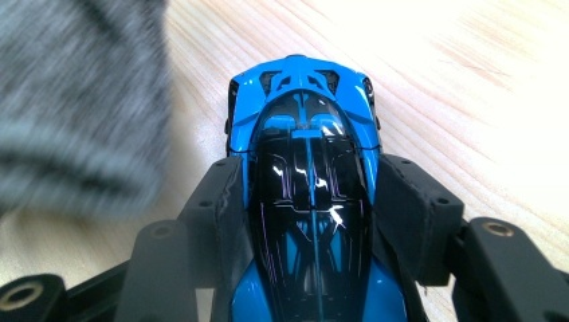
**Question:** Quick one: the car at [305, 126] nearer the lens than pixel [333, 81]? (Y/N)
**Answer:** Y.

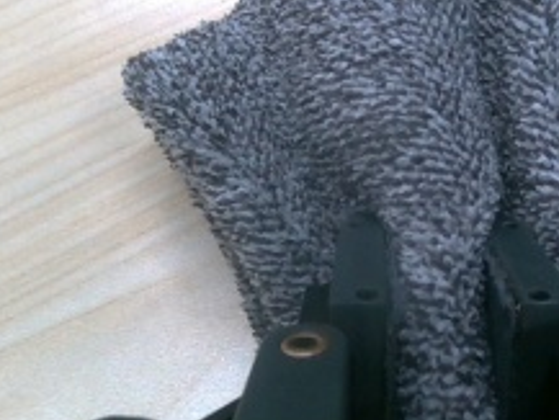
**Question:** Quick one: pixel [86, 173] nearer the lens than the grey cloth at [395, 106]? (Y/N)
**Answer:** N.

